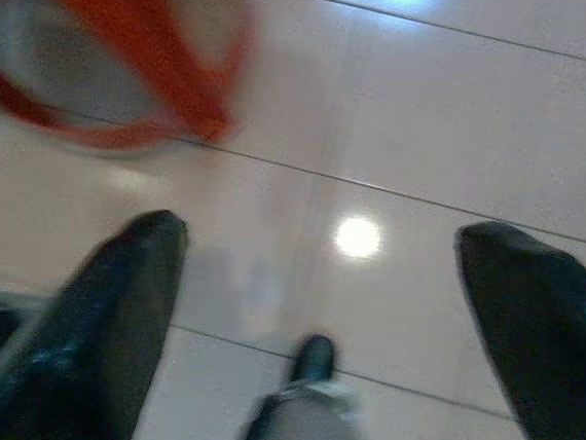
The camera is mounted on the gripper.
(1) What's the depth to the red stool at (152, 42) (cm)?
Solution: around 44.2 cm
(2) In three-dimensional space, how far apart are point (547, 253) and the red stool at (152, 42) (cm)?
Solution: around 45.9 cm
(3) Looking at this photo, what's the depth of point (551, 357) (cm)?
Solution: around 6.9 cm
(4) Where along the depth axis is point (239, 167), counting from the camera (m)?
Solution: around 0.686 m
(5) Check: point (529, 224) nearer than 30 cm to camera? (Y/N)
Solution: N
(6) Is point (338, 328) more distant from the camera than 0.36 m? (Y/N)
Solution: Y
